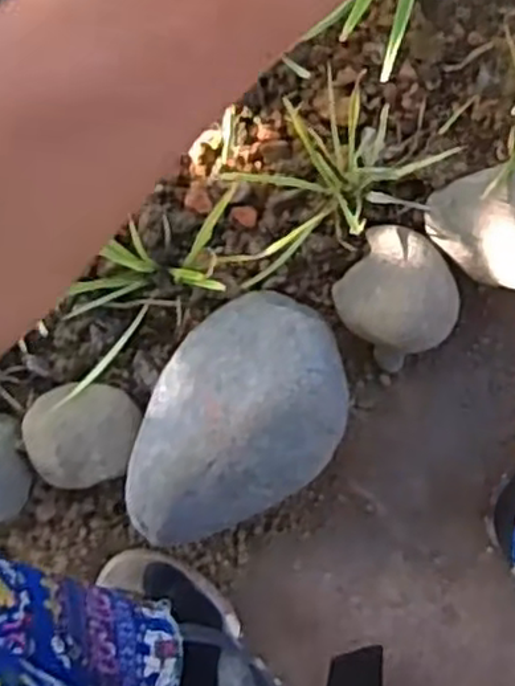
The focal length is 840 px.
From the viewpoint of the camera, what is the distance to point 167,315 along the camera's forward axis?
625mm

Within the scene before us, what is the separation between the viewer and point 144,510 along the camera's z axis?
591mm

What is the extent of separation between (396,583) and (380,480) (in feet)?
0.304

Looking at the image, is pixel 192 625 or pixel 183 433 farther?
pixel 192 625

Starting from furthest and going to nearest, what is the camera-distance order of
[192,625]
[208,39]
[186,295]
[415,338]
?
[192,625]
[186,295]
[415,338]
[208,39]

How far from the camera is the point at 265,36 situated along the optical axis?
22.3 cm

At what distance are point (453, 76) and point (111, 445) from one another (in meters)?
0.354

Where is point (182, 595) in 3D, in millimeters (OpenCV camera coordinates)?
(-56, 195, 700)

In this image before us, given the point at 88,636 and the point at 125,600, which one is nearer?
the point at 88,636

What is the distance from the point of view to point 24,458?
657mm

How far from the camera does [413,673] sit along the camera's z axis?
2.337 feet

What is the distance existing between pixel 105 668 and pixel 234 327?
221mm

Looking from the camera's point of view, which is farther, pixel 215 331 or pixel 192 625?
pixel 192 625

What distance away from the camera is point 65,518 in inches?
27.14

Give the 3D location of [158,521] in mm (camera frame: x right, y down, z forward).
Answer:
(-64, 117, 593)

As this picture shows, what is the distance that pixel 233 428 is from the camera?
555 millimetres

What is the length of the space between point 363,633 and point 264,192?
0.370 m

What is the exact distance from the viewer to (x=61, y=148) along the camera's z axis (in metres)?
0.219

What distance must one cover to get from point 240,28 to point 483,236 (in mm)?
345

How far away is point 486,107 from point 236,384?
0.250m

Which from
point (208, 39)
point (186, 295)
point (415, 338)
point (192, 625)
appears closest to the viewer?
point (208, 39)

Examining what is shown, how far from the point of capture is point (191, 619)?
700 mm

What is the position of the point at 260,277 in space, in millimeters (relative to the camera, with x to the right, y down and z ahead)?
(3, -47, 592)
